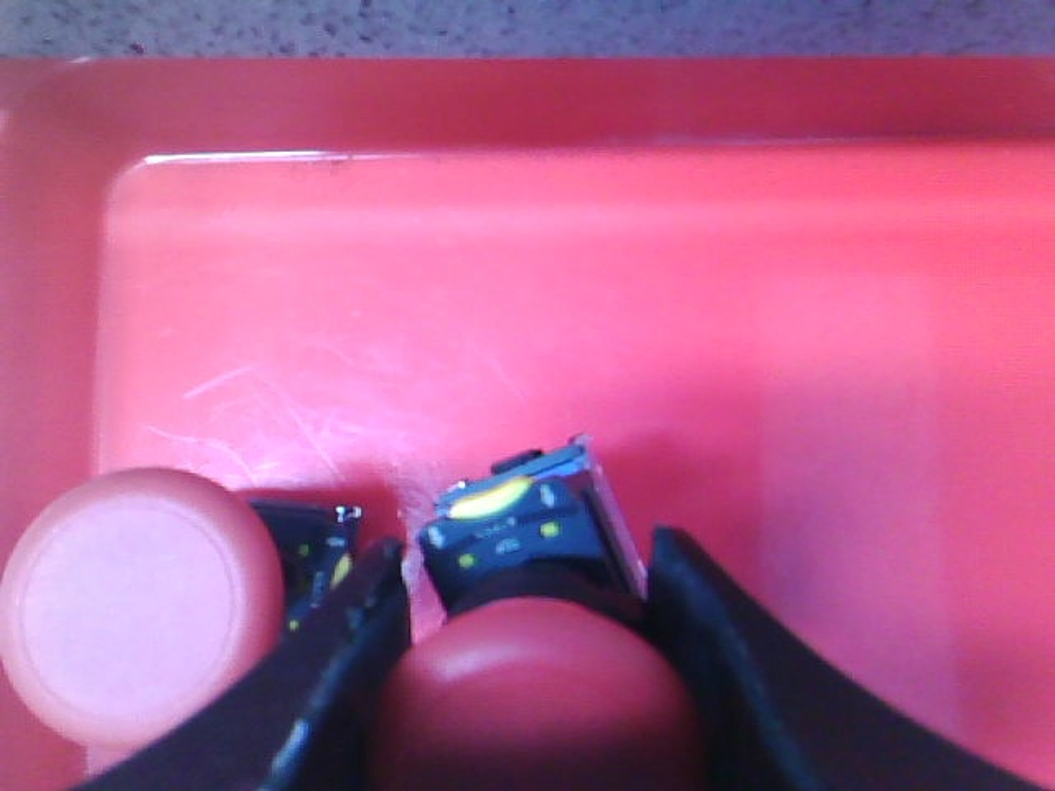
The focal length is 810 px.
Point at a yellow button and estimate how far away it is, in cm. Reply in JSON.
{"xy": [473, 506], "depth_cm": 11.3}
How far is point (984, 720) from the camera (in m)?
0.187
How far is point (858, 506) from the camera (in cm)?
19.4
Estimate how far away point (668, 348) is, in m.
0.198
